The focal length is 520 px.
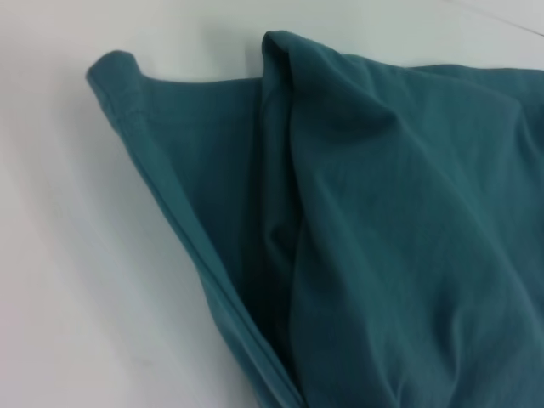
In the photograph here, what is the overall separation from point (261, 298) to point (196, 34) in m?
0.131

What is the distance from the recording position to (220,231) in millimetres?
222

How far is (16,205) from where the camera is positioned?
0.608ft

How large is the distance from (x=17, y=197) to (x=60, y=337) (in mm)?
52

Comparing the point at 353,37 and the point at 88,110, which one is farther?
the point at 353,37

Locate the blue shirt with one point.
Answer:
[382,212]

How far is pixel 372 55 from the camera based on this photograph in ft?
1.052

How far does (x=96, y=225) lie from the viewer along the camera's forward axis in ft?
0.638

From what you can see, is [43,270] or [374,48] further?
[374,48]

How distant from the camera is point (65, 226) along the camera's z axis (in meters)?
0.189

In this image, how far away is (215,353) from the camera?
0.207 m

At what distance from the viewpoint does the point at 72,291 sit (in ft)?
0.601

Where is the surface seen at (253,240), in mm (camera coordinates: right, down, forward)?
(-6, 15, 228)

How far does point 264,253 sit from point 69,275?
0.268 ft

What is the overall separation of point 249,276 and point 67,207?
0.258 feet

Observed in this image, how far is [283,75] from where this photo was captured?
0.823 feet

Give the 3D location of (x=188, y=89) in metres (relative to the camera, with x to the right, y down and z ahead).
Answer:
(-0.035, -0.052, 0.232)
